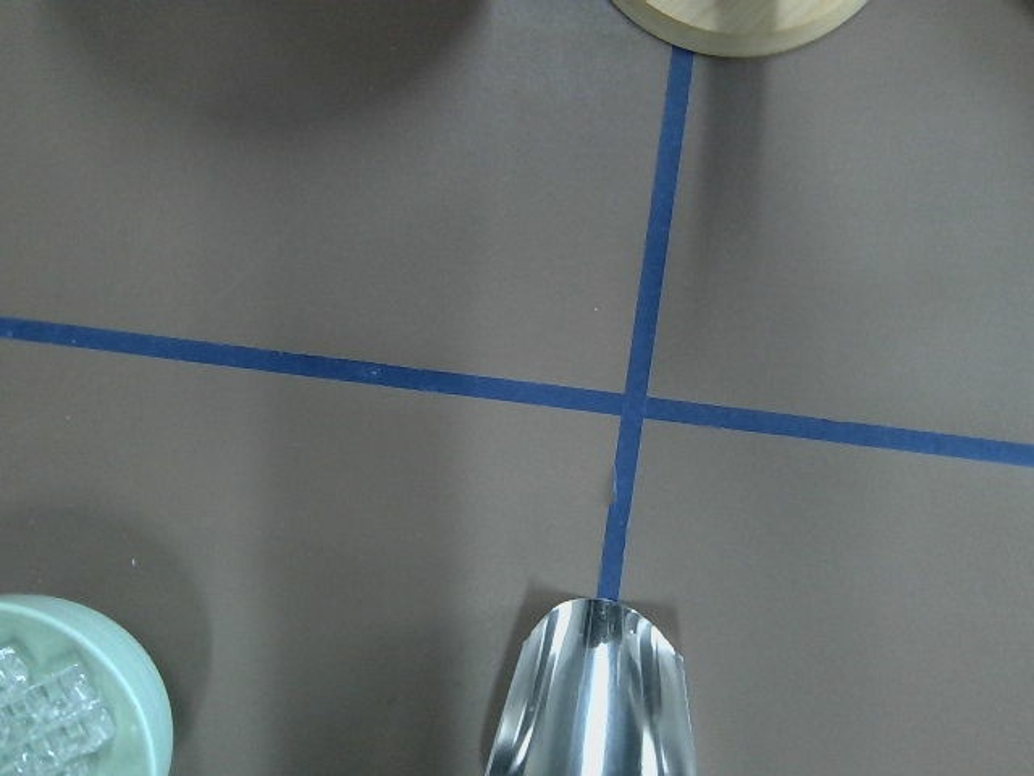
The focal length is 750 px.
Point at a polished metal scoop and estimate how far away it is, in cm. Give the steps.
Pixel: (598, 702)
Endpoints: (511, 687), (685, 687)
Size in pixels = 685 - 511 = 174 px
True size ≈ 7.7 cm
Distance from the camera = focal length * true size / size in pixels = 750 * 7.7 / 174 = 33.2 cm
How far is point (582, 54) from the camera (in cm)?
32.8
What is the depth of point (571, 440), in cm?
33.7
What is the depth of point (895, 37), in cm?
32.5
